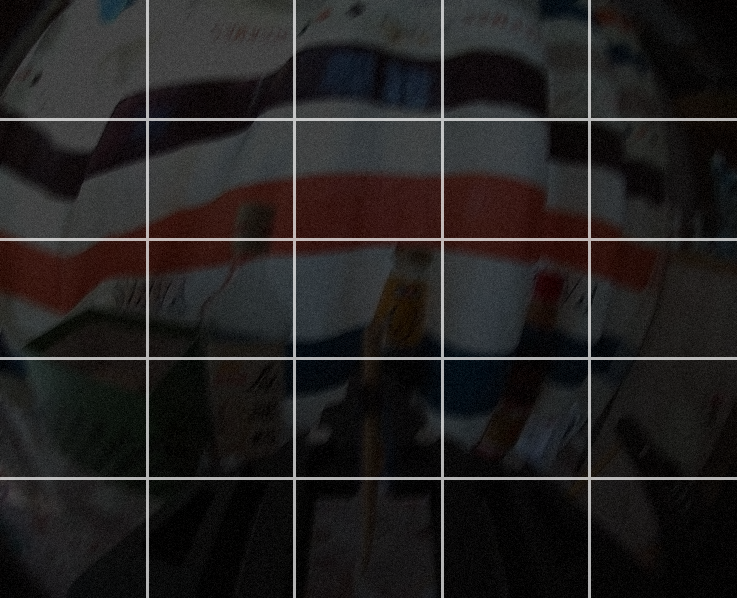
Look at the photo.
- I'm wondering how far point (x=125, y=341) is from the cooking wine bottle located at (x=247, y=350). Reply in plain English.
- Roughly 0.206 m.
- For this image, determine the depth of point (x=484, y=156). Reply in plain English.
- Point (x=484, y=156) sits about 0.183 m away.
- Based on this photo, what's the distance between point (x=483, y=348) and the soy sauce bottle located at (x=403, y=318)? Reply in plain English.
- 0.071 m or so.
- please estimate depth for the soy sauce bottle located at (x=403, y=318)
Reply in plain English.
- Maybe 0.229 m.
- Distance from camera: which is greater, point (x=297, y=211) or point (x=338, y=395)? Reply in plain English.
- Point (x=338, y=395) is further away.
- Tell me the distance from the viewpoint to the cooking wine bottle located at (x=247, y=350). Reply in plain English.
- 0.185 m or so.
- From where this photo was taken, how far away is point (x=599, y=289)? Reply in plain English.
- Somewhere near 0.244 m.
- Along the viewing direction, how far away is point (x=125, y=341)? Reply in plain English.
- About 0.239 m from the camera.
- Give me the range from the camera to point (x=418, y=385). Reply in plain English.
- It's roughly 0.257 m from the lens.
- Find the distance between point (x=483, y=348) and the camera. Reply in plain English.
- About 0.215 m.
